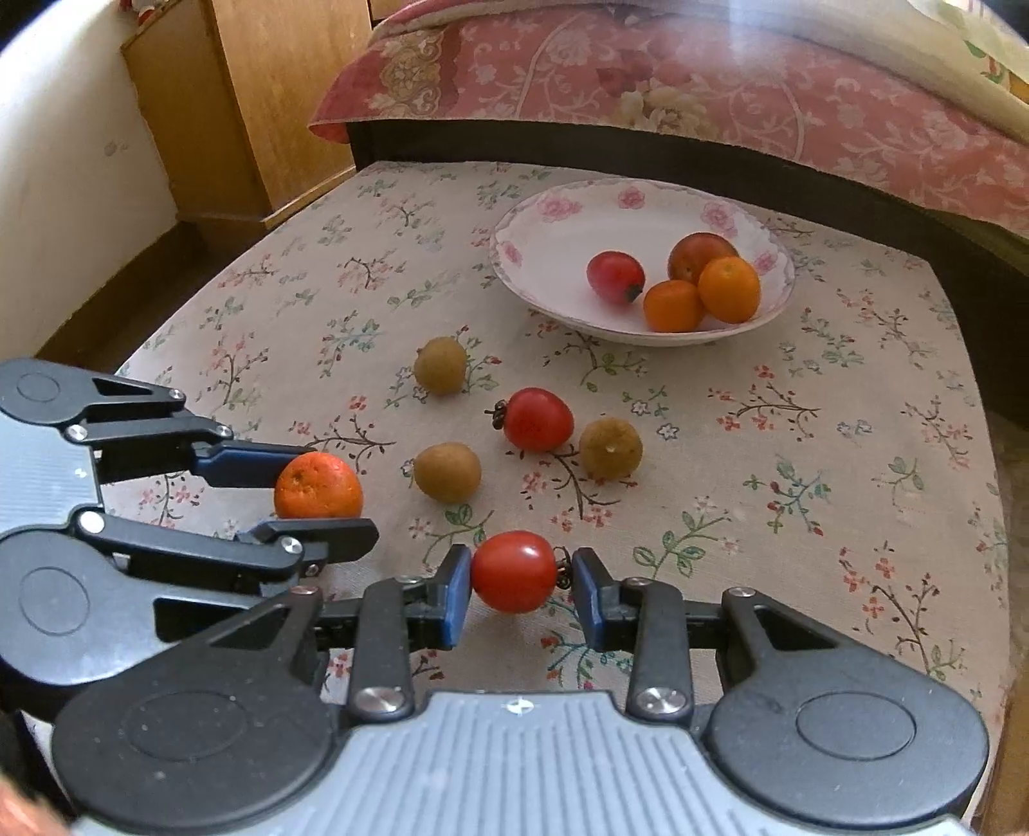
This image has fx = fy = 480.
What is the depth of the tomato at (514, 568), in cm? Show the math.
Real span ≈ 2.5 cm
Endpoints: (514, 530), (514, 613)
Apparent span = 613 - 530 = 83 px
Depth = focal length · real span / apparent span = 480 · 2.5 / 83 = 14.5 cm
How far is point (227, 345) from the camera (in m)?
0.282
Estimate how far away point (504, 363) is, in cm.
25.0
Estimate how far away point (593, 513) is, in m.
0.194
